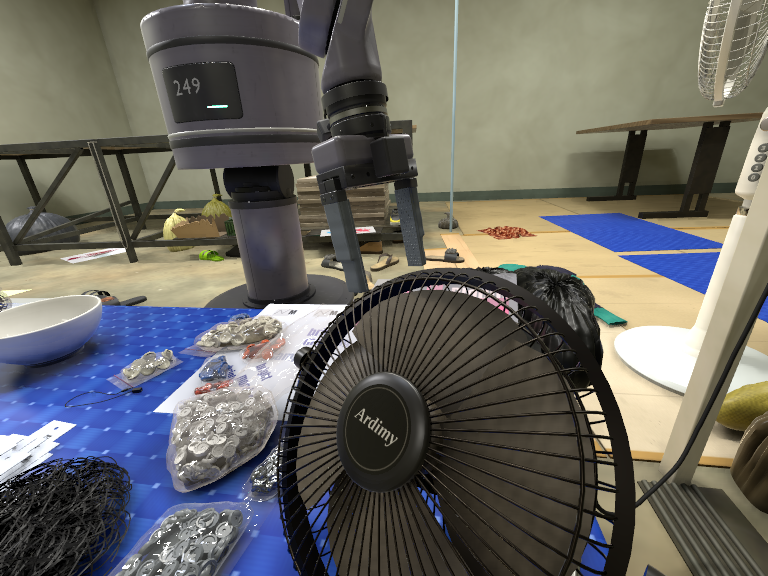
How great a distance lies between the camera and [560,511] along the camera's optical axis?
0.447ft

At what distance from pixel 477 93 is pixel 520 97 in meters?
0.51

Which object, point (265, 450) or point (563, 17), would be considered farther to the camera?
point (563, 17)

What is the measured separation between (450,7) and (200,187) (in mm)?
4087

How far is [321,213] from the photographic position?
241.4cm

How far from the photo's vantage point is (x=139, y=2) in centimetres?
423.6

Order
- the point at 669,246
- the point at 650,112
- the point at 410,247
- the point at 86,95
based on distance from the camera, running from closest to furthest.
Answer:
the point at 410,247 → the point at 669,246 → the point at 650,112 → the point at 86,95

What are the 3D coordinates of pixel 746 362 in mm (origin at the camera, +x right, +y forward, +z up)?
(991, 913, -204)

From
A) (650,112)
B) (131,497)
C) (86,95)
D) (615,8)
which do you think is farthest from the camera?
(86,95)

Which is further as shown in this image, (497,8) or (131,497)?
(497,8)

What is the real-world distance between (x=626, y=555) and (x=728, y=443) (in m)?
0.93

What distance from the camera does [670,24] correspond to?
3553 mm

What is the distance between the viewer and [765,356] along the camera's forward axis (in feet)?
3.14

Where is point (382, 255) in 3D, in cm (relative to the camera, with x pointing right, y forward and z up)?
(-0.9, 202.6, 19.7)

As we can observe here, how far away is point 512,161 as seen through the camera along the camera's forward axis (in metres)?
4.27

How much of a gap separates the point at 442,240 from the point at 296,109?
1.96m

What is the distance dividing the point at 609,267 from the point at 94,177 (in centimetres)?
576.2

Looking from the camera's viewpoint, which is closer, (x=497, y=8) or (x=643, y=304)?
(x=643, y=304)

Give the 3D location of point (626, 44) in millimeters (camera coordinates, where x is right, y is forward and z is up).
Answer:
(2663, 3668, 2674)

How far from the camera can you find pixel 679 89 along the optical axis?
147.37 inches

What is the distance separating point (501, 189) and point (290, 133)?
4.24 m

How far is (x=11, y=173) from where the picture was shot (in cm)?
351.0

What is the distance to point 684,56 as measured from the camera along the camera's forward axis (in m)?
3.63
